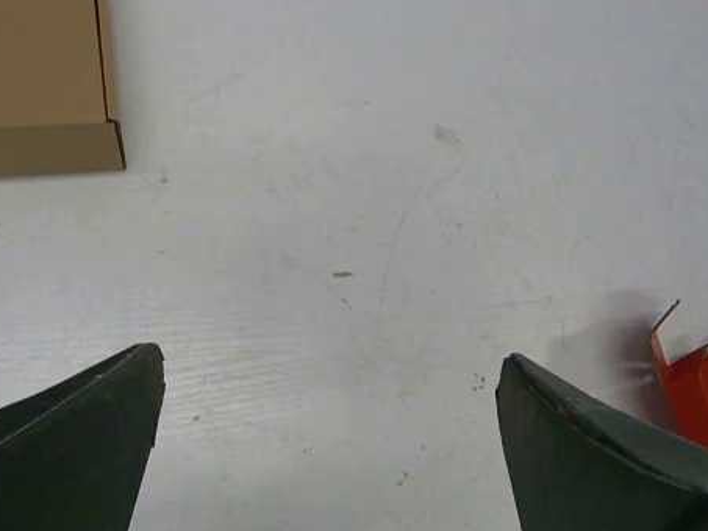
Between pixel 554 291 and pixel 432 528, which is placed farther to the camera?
pixel 554 291

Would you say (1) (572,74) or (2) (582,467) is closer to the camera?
(2) (582,467)

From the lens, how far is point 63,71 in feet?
1.035

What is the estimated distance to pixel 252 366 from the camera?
35.9 cm

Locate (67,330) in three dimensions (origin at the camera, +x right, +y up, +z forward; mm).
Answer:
(-160, -36, 339)

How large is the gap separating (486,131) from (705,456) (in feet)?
1.268

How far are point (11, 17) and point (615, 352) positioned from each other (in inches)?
16.39

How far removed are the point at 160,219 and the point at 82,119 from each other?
0.253 ft

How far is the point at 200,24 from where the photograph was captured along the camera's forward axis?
1.354ft

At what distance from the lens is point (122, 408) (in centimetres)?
12.3

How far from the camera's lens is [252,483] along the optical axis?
1.117 feet

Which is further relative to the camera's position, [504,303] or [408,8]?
[408,8]

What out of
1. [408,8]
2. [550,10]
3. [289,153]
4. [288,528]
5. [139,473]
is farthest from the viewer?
[550,10]

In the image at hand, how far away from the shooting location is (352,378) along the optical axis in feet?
1.220

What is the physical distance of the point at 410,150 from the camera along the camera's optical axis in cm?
42.7

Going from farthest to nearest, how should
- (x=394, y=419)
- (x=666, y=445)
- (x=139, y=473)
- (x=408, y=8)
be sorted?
(x=408, y=8), (x=394, y=419), (x=139, y=473), (x=666, y=445)

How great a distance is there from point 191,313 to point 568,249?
26.2cm

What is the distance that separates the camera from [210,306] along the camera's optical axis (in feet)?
1.190

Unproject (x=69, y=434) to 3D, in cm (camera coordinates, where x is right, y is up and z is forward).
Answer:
(-4.7, -2.8, 10.0)

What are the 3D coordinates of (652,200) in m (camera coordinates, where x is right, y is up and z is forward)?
(0.227, 0.049, 0.469)

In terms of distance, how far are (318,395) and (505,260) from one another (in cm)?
16.0

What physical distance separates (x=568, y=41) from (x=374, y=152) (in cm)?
19.8

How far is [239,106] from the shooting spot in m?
0.403
